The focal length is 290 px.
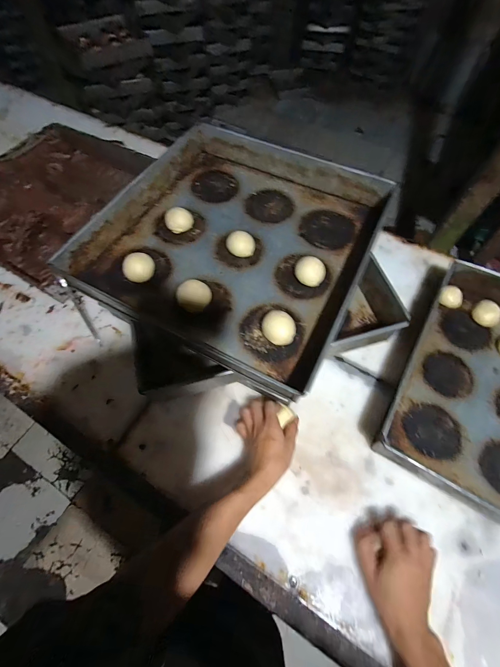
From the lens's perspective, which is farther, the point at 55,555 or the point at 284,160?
the point at 55,555

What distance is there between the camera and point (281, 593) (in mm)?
411

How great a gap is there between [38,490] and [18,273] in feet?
3.488

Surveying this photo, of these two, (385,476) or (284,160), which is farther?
(284,160)

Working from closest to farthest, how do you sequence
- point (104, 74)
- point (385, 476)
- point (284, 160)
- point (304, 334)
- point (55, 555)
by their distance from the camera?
point (304, 334) → point (385, 476) → point (284, 160) → point (55, 555) → point (104, 74)

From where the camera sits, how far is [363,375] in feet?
1.785

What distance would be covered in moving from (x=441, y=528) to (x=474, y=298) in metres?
0.431

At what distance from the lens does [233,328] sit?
42.8 cm

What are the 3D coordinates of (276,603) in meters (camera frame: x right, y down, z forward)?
(0.037, 0.377, 0.406)

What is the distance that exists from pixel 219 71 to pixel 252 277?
2.589 metres

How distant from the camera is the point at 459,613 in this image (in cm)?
38.3

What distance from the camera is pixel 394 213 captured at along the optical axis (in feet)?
6.060

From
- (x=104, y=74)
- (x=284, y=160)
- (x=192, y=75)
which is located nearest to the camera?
(x=284, y=160)

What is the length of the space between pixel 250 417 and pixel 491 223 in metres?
1.445

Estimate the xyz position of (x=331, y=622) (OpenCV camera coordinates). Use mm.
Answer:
(108, 380, 381)

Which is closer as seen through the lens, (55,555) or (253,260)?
(253,260)

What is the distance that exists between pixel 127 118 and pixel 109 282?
75.44 inches

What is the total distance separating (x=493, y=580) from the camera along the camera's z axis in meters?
0.396

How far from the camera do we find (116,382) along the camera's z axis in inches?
21.13

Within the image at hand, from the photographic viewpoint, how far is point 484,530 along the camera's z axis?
42.2 cm

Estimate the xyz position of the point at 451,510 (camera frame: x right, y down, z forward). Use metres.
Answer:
(0.305, 0.267, 0.439)

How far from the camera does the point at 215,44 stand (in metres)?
2.072

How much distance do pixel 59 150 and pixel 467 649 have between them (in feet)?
4.142
